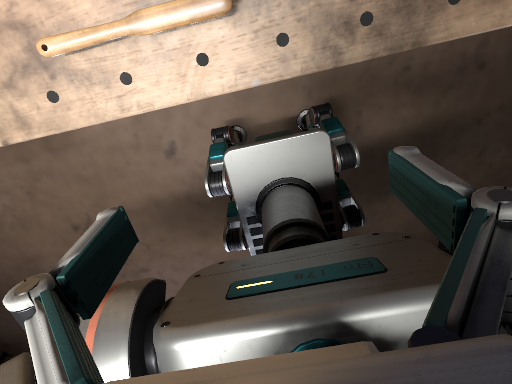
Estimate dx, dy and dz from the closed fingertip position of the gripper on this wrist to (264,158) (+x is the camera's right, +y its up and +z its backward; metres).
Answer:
(0.024, 0.096, -0.700)

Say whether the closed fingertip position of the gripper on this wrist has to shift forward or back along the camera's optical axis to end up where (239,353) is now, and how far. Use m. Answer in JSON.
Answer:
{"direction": "forward", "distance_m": 0.174}

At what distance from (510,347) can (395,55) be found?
57.29 inches

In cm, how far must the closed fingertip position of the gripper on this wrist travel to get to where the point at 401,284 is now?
26.3

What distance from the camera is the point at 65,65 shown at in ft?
1.52

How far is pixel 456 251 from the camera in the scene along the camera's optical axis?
88 millimetres

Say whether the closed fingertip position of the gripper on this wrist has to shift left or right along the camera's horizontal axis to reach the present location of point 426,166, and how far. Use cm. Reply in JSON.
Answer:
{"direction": "right", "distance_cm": 7.3}

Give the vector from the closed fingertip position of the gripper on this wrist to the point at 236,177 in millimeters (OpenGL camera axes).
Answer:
(-56, 45, -724)

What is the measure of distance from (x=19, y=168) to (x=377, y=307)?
1.70m

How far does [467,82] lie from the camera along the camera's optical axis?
1319mm

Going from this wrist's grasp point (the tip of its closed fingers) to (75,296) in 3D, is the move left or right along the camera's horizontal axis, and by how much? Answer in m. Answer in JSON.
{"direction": "left", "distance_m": 0.072}

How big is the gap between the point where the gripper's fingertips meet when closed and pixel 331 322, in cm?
22.8

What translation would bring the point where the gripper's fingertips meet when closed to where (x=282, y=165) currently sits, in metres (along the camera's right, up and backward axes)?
(0.075, 0.078, -0.709)

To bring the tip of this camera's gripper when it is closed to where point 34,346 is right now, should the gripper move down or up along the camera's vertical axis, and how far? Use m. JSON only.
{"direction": "down", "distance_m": 0.047}

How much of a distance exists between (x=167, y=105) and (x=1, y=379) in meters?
0.42

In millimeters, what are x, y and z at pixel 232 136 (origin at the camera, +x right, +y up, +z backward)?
(-87, 205, -1152)

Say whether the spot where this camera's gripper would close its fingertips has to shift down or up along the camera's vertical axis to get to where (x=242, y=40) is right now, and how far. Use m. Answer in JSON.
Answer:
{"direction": "up", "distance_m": 0.221}

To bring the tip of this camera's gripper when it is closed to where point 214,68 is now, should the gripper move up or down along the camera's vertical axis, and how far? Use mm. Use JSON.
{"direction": "up", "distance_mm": 187}

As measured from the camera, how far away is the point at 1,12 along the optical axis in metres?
0.43

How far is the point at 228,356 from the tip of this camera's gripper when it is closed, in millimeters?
253
